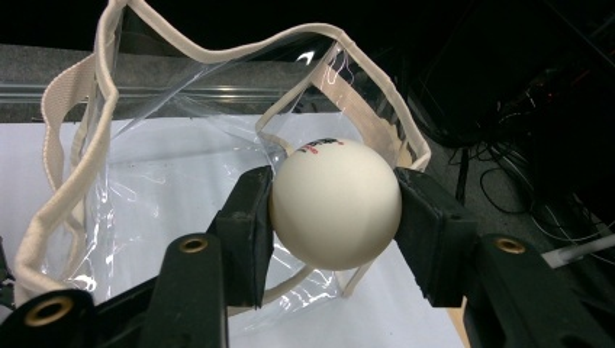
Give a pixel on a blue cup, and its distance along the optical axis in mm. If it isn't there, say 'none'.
none
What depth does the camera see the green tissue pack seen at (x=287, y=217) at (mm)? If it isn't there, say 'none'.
none
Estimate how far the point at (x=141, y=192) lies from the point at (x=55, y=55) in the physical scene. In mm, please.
1153
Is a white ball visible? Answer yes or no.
Yes.
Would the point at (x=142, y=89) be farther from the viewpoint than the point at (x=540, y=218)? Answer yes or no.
No.
